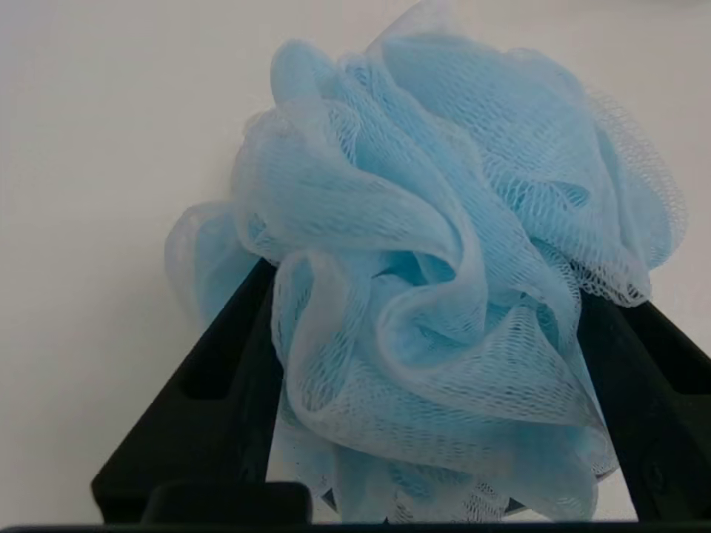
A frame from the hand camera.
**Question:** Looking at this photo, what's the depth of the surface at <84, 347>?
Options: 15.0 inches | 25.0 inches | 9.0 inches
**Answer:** 9.0 inches

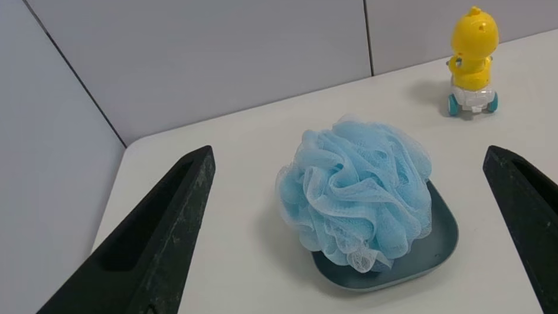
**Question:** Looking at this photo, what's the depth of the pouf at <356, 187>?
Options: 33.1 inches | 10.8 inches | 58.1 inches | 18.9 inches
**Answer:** 10.8 inches

